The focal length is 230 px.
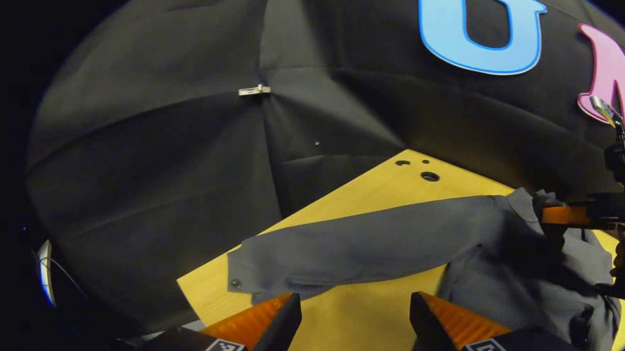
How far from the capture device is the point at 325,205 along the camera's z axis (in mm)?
440

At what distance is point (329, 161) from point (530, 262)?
2.141 ft

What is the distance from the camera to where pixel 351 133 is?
700 mm

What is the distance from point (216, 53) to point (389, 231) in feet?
2.291

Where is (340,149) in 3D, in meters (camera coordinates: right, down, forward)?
(0.090, -0.099, 0.730)

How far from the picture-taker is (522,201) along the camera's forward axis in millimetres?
372

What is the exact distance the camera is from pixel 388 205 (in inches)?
16.38

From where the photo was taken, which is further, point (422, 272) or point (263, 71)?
point (263, 71)

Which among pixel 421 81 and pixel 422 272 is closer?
pixel 422 272

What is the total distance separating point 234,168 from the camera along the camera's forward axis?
710 mm

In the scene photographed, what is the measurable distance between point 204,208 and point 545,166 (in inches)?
39.74

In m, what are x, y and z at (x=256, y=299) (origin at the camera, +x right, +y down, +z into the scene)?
(-0.083, 0.182, 0.252)

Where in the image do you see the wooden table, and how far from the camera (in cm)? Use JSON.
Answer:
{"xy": [342, 340], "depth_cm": 19.6}

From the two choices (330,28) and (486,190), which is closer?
(486,190)

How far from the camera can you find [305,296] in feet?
0.852

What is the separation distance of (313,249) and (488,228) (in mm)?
331

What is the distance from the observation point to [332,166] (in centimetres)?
75.8

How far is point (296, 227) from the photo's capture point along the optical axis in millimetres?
382
